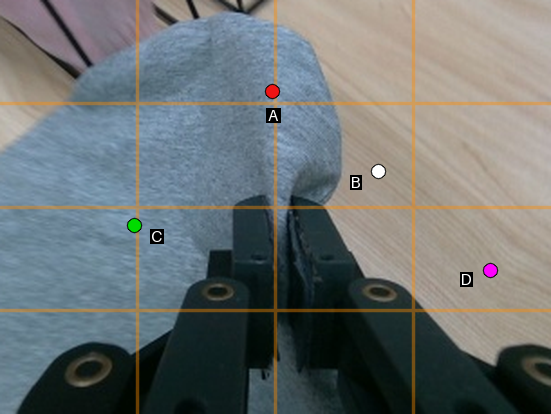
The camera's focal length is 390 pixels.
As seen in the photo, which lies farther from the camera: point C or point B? point B
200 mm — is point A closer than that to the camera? yes
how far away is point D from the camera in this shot approximately 192 mm
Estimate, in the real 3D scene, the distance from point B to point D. approximately 69 mm
